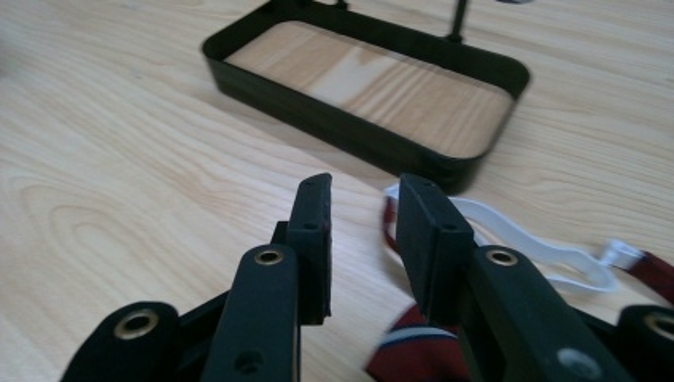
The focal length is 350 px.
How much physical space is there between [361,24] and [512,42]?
0.400 feet

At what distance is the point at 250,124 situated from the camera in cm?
22.6

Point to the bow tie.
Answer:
[414,354]

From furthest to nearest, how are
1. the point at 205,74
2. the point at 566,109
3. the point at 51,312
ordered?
the point at 205,74
the point at 566,109
the point at 51,312

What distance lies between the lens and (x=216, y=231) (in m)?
0.179

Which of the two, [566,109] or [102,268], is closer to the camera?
[102,268]

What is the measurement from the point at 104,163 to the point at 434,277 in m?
0.216

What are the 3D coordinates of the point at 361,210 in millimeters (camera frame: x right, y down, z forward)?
(13, 11, 183)

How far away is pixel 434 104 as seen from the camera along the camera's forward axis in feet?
0.712

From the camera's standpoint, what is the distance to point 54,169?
0.211 metres

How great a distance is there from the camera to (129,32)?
0.309 meters

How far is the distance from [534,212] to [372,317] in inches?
3.98

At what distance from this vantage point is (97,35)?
309 mm

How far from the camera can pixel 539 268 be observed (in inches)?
6.30

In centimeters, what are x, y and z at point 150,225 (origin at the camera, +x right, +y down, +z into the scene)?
(-9.9, 1.8, 18.3)

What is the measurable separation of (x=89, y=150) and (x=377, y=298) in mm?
202

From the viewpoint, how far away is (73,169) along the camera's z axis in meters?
0.210

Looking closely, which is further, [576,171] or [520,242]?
[576,171]
